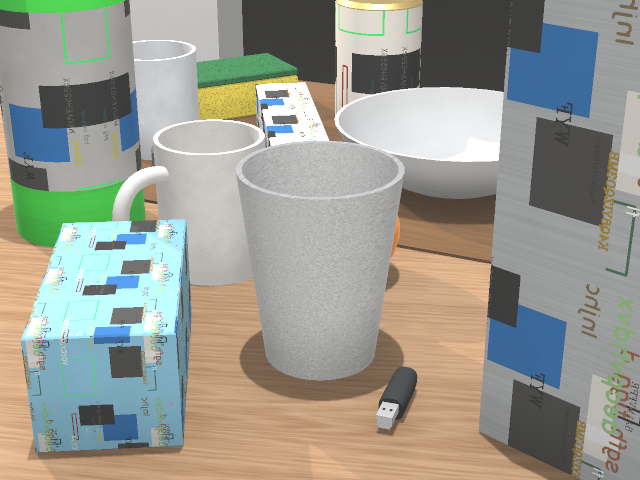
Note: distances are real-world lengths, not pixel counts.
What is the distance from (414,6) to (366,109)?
10.5 centimetres

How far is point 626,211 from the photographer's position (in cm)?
40.7

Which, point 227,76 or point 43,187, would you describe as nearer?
point 43,187

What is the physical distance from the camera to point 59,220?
682mm

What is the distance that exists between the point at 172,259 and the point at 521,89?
20.3 cm

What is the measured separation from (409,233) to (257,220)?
0.22m

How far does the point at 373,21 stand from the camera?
0.86m

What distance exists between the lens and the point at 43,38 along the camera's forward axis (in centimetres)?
63.2

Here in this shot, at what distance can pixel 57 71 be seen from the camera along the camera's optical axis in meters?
0.64

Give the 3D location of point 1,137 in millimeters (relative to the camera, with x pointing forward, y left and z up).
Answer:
(897, 273, 88)

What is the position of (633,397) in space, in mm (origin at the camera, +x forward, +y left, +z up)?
(431, -129, -65)

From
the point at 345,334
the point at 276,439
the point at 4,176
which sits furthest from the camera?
the point at 4,176

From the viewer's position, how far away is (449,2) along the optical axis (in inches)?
175.97

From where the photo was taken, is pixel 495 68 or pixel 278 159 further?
pixel 495 68

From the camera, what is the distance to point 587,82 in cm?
40.2

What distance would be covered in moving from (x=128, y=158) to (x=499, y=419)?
32.4 centimetres

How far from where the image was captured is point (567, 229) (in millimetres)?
428
